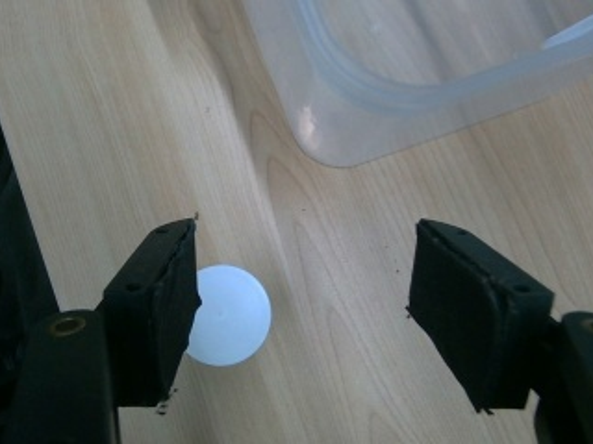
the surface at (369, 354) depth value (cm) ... 21.8
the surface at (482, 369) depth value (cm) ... 7.6
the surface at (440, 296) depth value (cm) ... 9.0
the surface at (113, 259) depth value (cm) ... 20.8
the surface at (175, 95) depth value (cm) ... 22.4
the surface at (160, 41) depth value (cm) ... 22.7
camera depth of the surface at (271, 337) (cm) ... 21.3
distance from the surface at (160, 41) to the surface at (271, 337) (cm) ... 17.9
